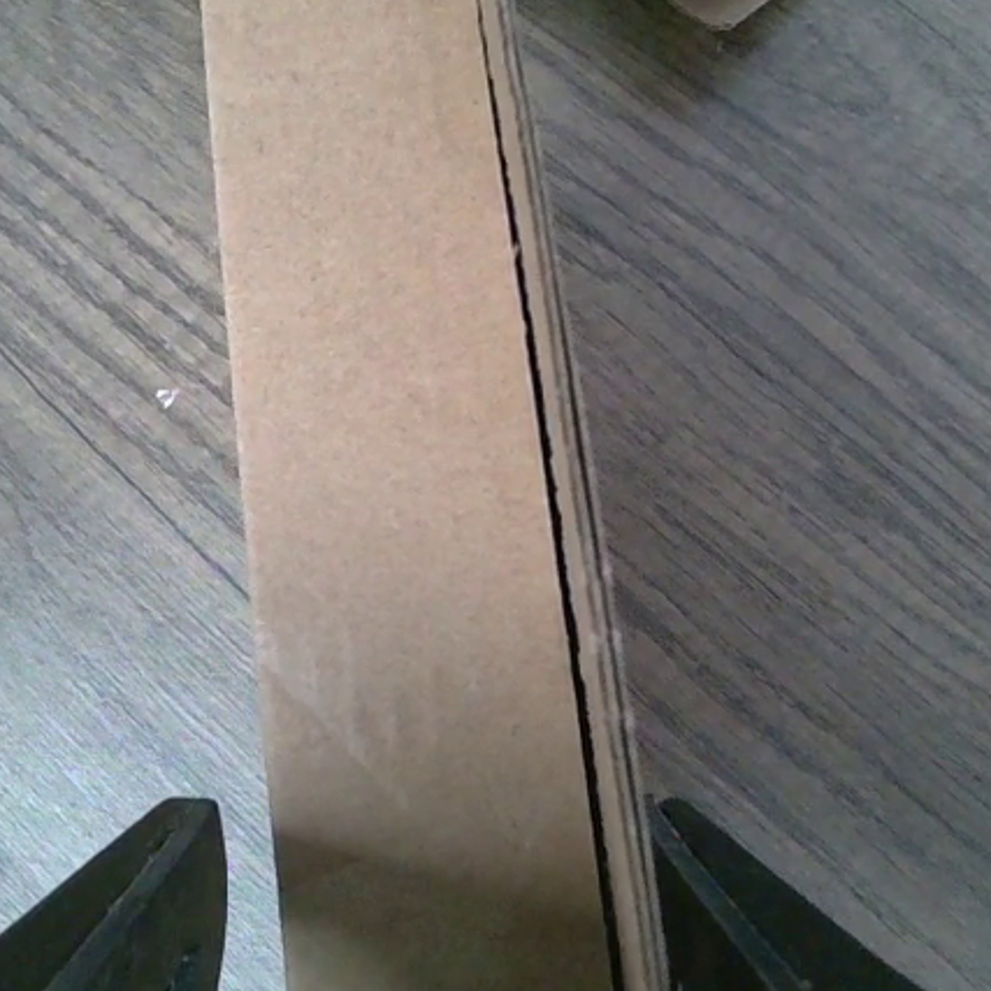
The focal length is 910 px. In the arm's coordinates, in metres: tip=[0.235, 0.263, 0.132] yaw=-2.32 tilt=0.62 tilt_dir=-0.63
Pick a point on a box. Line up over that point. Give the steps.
Box: at (472, 931)
Going straight down, the gripper lands at: (423, 851)
Error right in the image ≈ 0.005 m
Error up in the image ≈ -0.005 m
Image right, in the arm's axes = (cos(yaw), sin(yaw)) = (cos(-2.32), sin(-2.32)) = (-0.681, -0.732)
Image up, in the arm's axes = (-sin(yaw), cos(yaw)) = (0.732, -0.681)
Move = error right · image right + error up · image up = 0.005 · (-0.681, -0.732) + (-0.005) · (0.732, -0.681) = (-0.007, 0.000) m
Target = tip + move = (0.235, 0.263) + (-0.007, 0.000) = (0.228, 0.263) m
Length of the move = √((-0.007)² + 0.000²) = 0.007 m
Lined up to begin with (within 0.02 m)? 0.007 < 0.02, so yes
